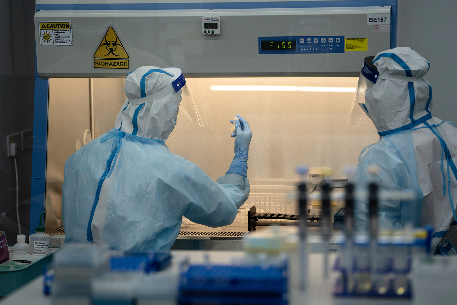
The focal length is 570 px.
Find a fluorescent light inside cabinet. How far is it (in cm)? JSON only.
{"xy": [285, 88], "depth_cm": 265.8}
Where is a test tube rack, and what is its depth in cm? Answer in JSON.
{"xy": [288, 219], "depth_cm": 250.2}
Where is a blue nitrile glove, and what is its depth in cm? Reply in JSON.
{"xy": [241, 147], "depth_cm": 247.6}
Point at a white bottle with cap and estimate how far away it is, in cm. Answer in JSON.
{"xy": [39, 240], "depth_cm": 223.4}
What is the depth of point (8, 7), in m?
2.88
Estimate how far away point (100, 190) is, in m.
2.10
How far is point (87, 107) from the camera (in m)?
2.80
